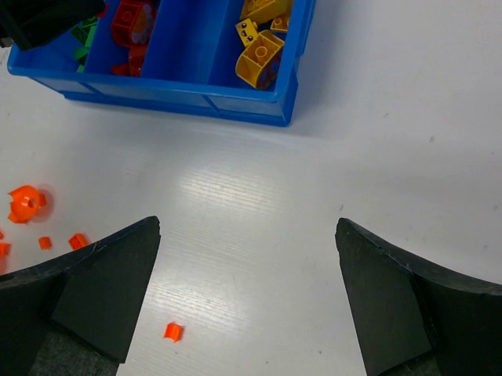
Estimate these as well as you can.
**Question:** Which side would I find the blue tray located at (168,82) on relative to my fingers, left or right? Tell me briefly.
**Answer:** Going by the photo, left.

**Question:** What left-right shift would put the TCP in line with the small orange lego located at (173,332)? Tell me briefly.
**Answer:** I'd say 0.091 m left.

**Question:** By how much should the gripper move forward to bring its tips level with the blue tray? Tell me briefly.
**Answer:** About 0.200 m along the axis.

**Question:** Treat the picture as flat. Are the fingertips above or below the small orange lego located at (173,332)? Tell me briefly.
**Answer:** The fingertips appear above the small orange lego located at (173,332) in the picture.

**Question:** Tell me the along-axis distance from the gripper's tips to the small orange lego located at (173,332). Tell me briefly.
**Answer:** 0.015 m more.

